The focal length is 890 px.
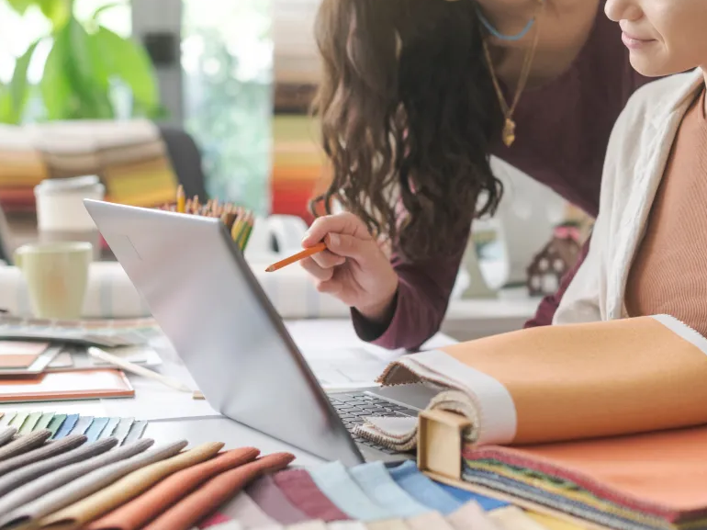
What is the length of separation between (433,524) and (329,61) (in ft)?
3.03

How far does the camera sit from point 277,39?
296 cm

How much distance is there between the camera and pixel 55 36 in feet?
9.35

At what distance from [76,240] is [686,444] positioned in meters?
1.07

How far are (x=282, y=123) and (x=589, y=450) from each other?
96.4 inches

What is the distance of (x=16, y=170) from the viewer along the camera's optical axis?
2160 millimetres

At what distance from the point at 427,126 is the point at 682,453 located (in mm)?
784

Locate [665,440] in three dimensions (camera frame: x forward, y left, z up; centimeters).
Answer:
(62, -22, -12)

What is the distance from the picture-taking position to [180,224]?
633mm

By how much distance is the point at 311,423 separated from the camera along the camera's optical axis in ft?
2.14

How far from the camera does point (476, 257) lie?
1700 millimetres

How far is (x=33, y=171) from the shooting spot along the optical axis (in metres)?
2.17

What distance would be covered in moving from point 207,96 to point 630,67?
2249 mm

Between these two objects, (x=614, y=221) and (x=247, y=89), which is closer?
(x=614, y=221)

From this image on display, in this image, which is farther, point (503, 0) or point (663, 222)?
point (503, 0)

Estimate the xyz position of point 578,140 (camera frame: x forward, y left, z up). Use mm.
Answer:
(1358, -344, 189)

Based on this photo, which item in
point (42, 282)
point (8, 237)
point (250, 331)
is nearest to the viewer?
point (250, 331)

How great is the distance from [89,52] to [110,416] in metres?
2.29

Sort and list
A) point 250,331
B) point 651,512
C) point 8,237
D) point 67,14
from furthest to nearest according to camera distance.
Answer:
point 67,14 → point 8,237 → point 250,331 → point 651,512

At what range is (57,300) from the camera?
126cm

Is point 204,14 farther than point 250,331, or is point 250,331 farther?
point 204,14

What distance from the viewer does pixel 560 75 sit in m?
1.31

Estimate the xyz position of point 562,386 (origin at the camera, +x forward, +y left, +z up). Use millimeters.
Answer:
(609, -143, -83)
